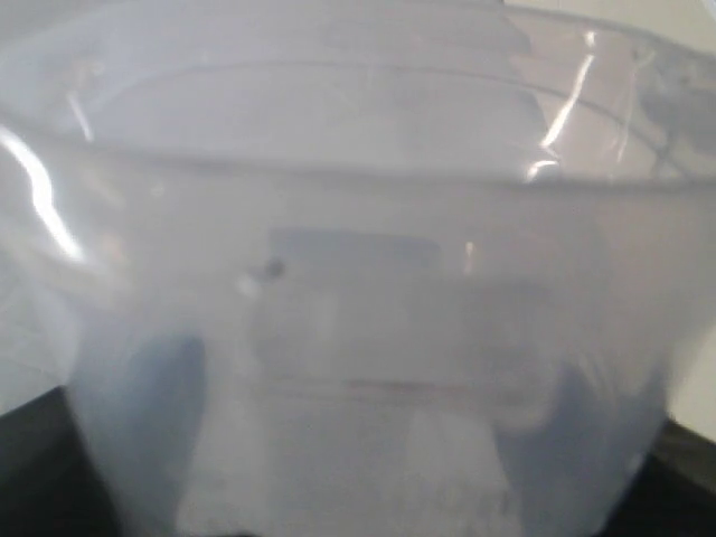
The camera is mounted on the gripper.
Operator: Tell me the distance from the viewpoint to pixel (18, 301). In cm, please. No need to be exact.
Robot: 46 cm
